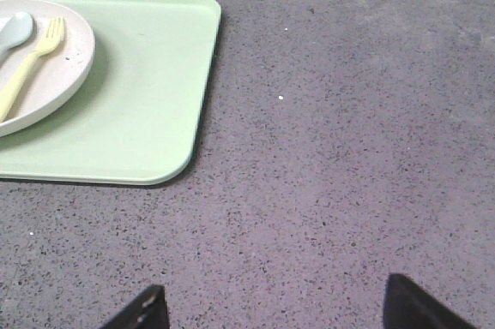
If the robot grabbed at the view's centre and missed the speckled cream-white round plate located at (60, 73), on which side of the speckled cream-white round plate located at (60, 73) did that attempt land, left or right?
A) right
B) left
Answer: A) right
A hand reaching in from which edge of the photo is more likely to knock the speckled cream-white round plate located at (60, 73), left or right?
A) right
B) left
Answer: B) left
